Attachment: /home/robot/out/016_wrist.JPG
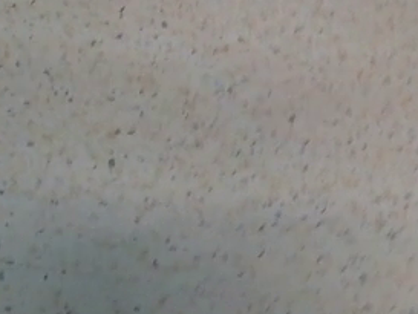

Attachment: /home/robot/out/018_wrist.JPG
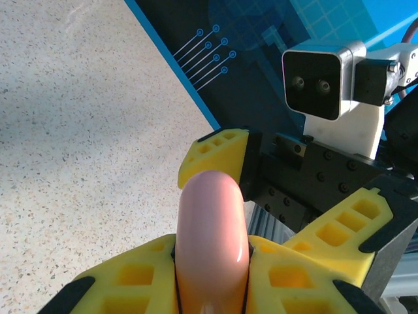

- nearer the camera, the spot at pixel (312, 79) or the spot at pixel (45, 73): spot at pixel (312, 79)
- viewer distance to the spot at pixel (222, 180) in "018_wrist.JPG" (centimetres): 8.0
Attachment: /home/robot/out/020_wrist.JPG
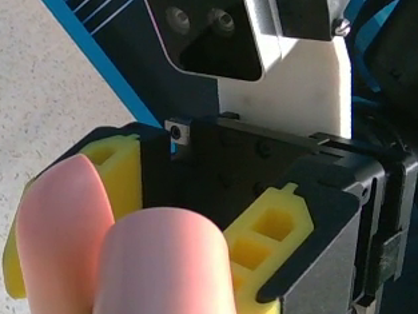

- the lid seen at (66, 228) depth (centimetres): 8.7
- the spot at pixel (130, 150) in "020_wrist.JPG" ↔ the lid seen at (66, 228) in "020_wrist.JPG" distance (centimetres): 9.2
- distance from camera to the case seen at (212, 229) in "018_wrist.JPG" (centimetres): 6.9
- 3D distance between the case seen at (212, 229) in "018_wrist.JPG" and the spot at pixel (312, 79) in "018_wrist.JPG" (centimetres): 12.0
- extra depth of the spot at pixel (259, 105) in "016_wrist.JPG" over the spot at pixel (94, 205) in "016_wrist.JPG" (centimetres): 4.8
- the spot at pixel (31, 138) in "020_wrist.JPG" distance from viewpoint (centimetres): 46.7
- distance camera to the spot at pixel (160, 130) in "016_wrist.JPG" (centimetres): 30.2
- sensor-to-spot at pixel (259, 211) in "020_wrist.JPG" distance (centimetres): 13.9
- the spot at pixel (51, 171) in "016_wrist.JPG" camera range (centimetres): 28.3
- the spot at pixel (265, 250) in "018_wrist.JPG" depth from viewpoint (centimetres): 7.9
